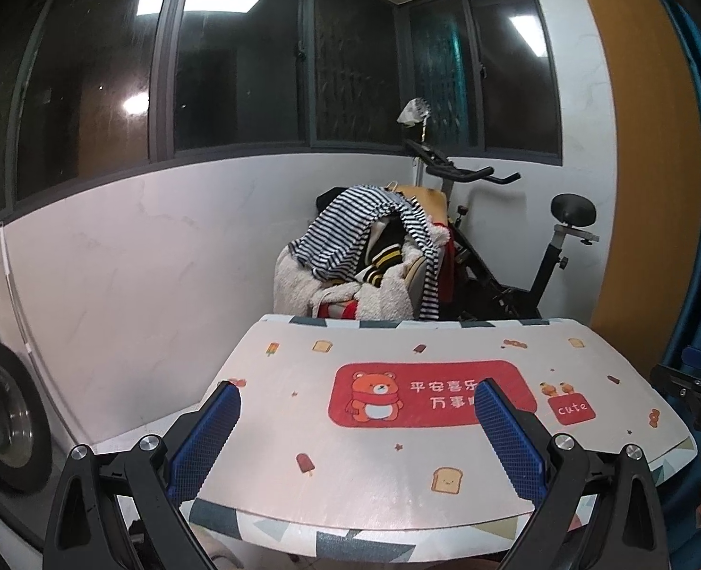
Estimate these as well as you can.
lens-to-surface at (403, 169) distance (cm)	161
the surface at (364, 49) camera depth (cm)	141
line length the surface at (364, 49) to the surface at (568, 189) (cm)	145
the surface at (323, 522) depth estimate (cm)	27
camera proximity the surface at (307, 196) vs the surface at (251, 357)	surface at (251, 357)
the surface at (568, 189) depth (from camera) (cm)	102
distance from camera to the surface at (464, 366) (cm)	56
